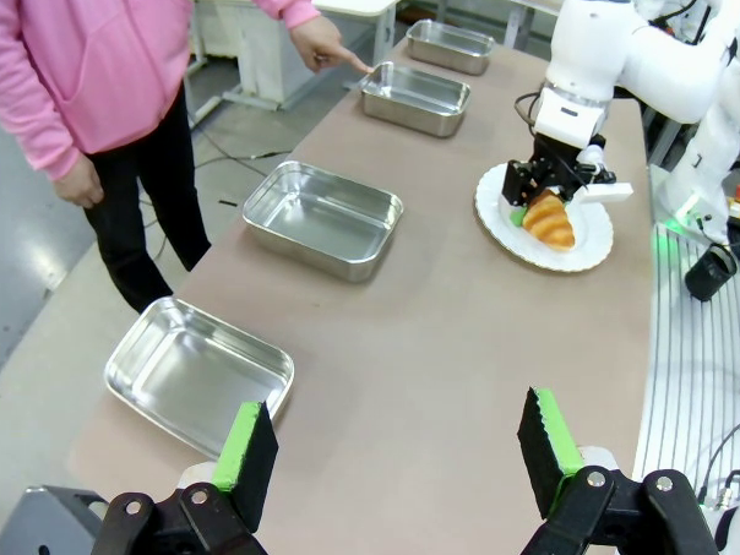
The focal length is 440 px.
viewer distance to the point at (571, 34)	402 mm
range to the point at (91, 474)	378 mm
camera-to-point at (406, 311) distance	529 mm
